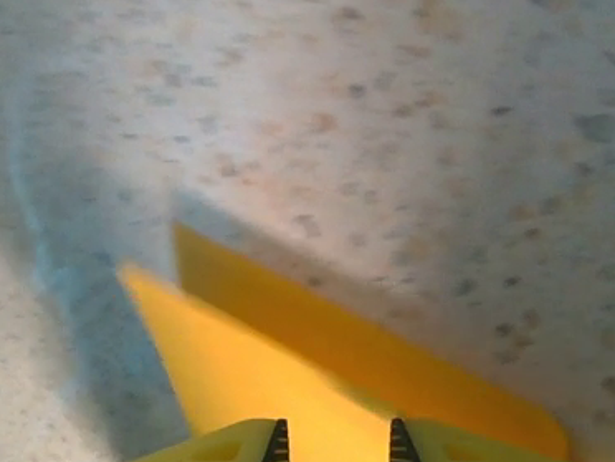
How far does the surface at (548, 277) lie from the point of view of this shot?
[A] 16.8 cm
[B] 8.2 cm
B

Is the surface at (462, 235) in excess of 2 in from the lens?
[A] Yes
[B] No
A

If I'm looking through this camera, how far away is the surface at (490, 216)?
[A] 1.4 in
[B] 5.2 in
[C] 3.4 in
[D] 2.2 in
C

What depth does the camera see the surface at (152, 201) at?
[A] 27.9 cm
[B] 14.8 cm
B

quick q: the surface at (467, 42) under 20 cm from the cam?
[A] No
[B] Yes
B

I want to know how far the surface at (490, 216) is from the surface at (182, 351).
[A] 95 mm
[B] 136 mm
A

